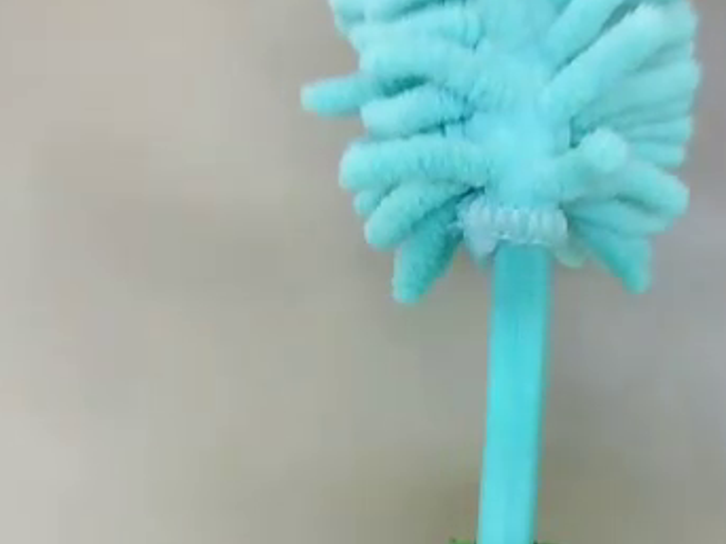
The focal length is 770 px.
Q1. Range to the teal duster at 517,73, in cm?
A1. 11.2

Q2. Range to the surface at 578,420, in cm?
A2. 24.6

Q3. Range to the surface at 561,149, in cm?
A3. 11.1

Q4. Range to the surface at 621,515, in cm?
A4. 24.0

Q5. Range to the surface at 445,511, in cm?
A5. 25.9

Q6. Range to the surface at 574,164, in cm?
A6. 10.9

